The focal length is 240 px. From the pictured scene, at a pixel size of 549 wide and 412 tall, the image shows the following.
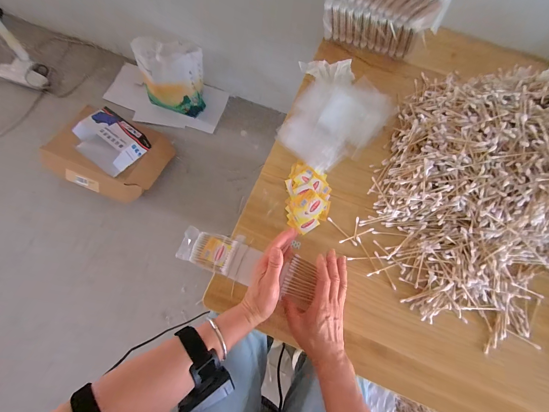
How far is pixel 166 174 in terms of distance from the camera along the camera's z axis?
140.4cm

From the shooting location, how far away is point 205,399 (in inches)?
12.80

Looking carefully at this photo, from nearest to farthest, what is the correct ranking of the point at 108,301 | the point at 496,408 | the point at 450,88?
the point at 496,408, the point at 450,88, the point at 108,301

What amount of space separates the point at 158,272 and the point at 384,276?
1059mm

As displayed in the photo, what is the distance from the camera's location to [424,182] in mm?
448

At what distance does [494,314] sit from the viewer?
1.450ft

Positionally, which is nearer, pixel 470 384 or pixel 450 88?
pixel 470 384

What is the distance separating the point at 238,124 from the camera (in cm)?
134.7

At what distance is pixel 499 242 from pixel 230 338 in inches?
19.94

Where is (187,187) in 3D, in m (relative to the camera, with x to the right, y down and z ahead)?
(-0.509, -0.111, 1.427)

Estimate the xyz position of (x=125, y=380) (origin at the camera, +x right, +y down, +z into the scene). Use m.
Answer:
(-0.159, 0.186, 0.260)

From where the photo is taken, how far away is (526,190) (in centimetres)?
41.2

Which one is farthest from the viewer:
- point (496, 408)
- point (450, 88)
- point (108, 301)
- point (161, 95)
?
point (161, 95)

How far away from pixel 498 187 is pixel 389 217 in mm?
183

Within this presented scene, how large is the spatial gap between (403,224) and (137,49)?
4.693 ft

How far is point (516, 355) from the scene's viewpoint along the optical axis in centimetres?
42.9

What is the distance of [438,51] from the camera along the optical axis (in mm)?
635

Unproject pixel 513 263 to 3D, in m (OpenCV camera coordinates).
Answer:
(0.461, 0.112, 0.469)

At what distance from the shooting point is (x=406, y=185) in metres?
0.462

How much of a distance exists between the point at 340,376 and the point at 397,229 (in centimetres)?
28.3

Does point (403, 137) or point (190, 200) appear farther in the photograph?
point (190, 200)

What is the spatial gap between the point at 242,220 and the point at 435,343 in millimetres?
411

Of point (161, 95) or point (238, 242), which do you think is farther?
point (161, 95)
